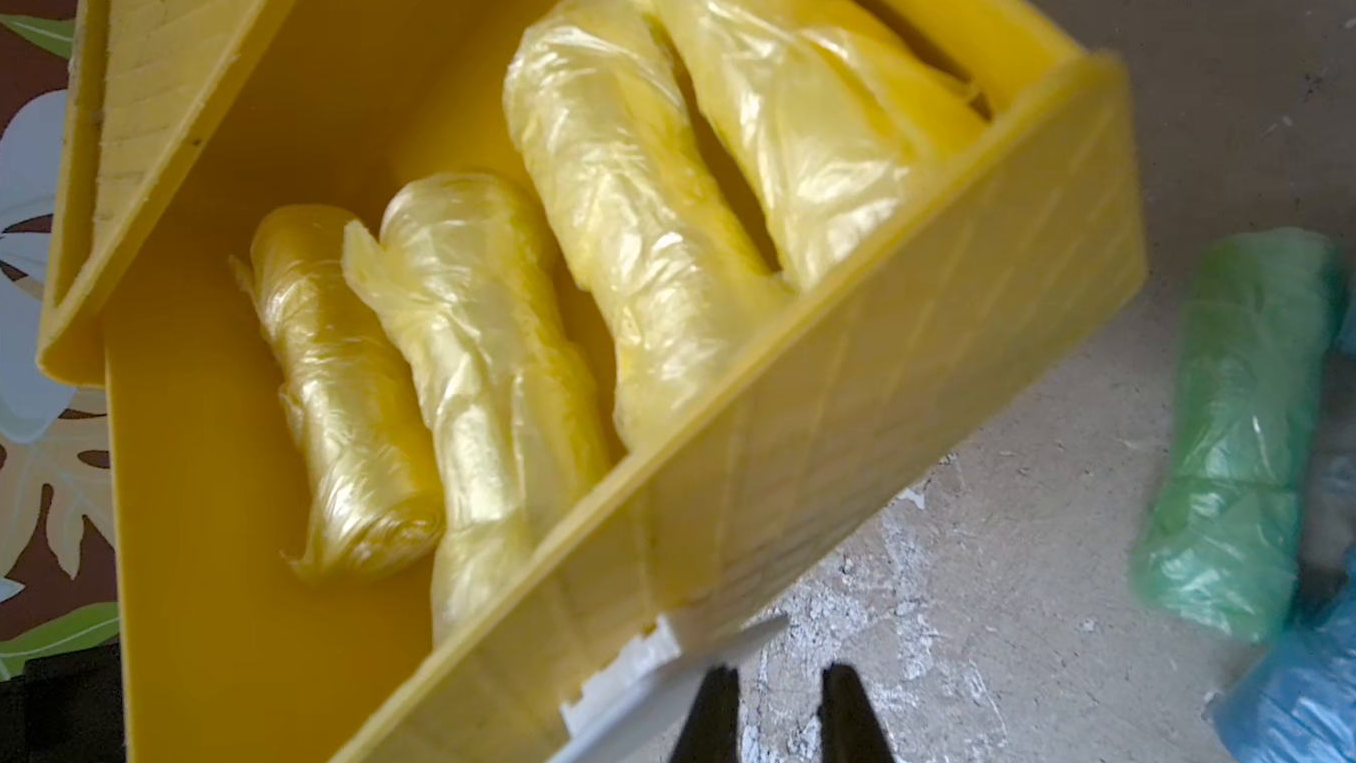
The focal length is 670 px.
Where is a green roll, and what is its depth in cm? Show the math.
Position in the image: (1213, 561)
Edges: (1203, 623), (1286, 228)
Size in the image = √((1286 − 1203)² + (623 − 228)²) = 404 px
Physical size ≈ 10.5 cm
Depth = focal length × physical size ÷ size in the image = 670 × 10.5 ÷ 404 = 17.4 cm
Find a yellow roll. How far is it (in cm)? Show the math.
Position in the image: (453, 278)
Edges: (421, 411), (588, 370)
Size in the image = √((588 − 421)² + (411 − 370)²) = 172 px
Physical size ≈ 3.4 cm
Depth = focal length × physical size ÷ size in the image = 670 × 3.4 ÷ 172 = 13.2 cm
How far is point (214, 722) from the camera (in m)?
0.129
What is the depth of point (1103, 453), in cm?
23.5
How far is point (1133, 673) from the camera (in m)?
0.217
